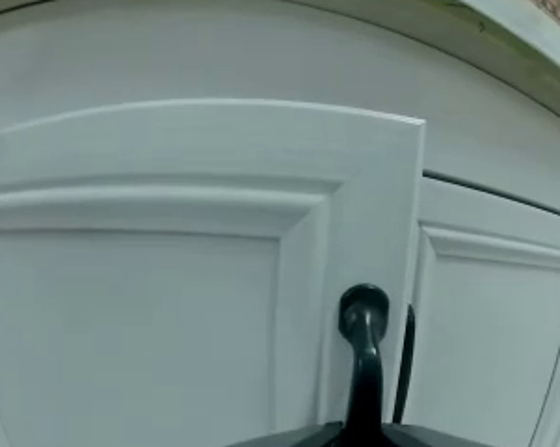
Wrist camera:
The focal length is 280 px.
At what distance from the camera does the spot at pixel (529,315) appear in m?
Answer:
0.176
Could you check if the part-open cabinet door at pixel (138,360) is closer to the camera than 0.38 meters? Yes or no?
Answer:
Yes
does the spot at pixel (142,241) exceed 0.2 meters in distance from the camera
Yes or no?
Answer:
No
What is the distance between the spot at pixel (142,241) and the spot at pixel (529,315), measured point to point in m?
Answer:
0.303
